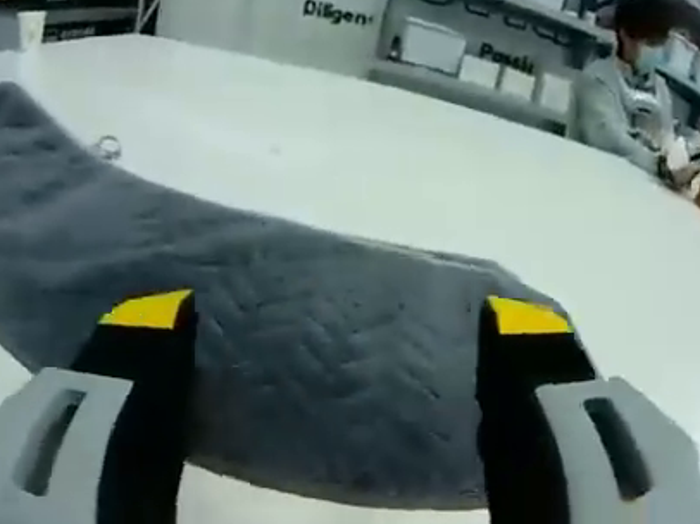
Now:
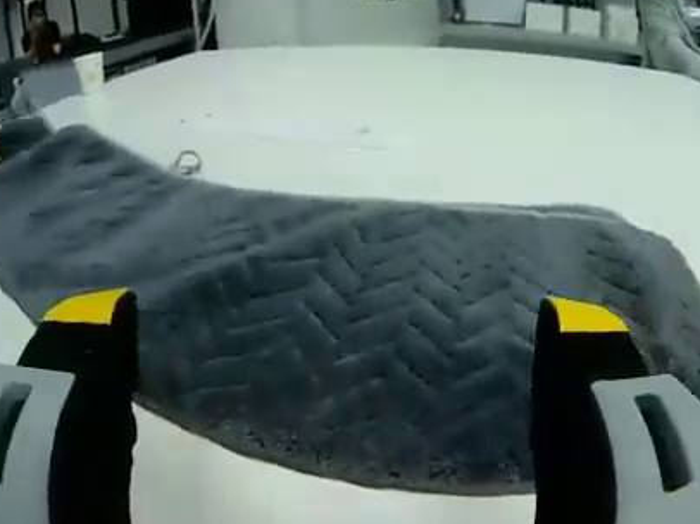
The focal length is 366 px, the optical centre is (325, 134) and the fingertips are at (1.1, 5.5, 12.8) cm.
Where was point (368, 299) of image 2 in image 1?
[266, 313]
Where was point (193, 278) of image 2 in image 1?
[101, 266]
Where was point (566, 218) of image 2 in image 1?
[460, 268]
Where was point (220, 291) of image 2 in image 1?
[126, 283]
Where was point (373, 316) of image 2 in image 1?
[269, 330]
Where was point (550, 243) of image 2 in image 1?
[438, 289]
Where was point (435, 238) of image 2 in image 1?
[333, 266]
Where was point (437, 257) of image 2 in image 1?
[331, 284]
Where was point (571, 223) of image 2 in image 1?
[464, 273]
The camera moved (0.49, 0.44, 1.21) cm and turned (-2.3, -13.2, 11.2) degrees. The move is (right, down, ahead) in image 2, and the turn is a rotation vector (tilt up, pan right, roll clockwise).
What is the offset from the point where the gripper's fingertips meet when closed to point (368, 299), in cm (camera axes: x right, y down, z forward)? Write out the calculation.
In image 1: (266, 313)
Lens distortion: too large to triangulate
Estimated depth ≈ 14.9 cm
Right of the camera ≈ 1.9 cm
Down from the camera ≈ 7.3 cm
Offset = (right, down, depth) - fingertips = (1.9, 7.3, 14.9) - (1.1, 5.5, 12.8) = (0.8, 1.8, 2.1) cm
Is that point where the fingertips would close? no
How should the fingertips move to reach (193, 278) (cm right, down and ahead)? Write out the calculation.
In image 1: (101, 266)
Lens distortion: too large to triangulate
Estimated depth ≈ 15.7 cm
Right of the camera ≈ -6.3 cm
Down from the camera ≈ 6.9 cm
Offset = (right, down, depth) - fingertips = (-6.3, 6.9, 15.7) - (1.1, 5.5, 12.8) = (-7.4, 1.4, 2.9) cm
Is that point where the fingertips would close? no
